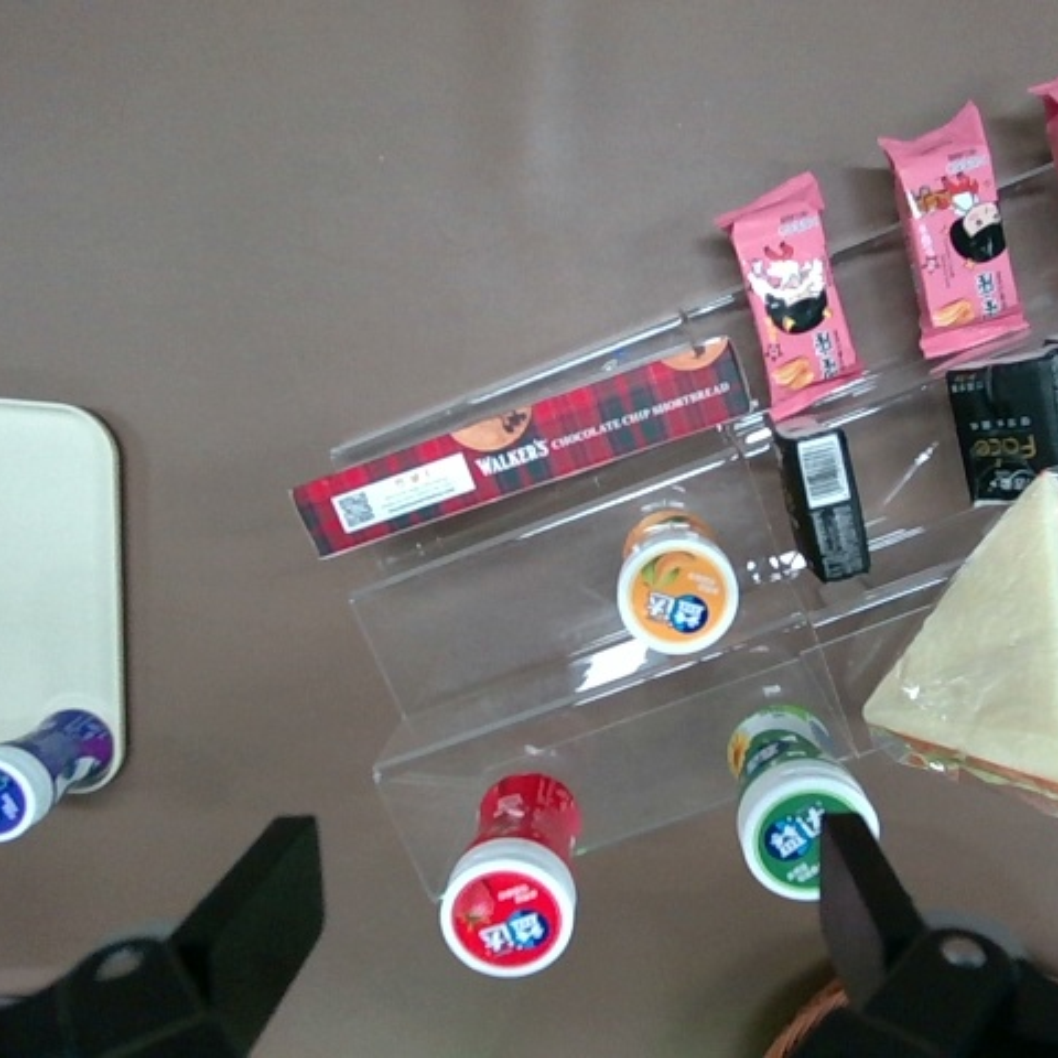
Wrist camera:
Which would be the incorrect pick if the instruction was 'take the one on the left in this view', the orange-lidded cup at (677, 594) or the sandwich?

the sandwich

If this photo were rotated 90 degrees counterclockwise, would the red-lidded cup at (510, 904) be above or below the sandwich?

below

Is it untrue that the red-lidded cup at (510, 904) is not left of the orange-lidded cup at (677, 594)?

yes

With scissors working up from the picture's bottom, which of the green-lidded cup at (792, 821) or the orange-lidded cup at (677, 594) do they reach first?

the green-lidded cup

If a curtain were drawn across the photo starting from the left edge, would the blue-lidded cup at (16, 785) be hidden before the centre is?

yes

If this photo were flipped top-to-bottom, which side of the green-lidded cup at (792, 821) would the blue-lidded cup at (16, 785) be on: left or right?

left

